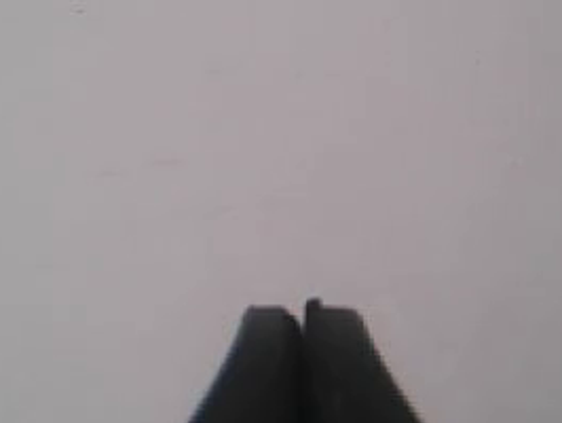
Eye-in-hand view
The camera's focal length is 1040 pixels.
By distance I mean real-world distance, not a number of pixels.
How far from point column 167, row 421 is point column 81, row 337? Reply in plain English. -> Roughly 3.1 cm.
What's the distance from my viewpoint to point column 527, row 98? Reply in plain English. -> Estimated at 27.9 cm.
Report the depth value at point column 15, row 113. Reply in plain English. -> Maybe 29.1 cm.
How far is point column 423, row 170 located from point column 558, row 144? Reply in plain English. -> approx 3.6 cm
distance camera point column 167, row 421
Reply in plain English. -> About 23.5 cm.
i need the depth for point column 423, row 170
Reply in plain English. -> Its depth is about 26.8 cm.
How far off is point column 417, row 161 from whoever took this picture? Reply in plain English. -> About 27.0 cm from the camera.
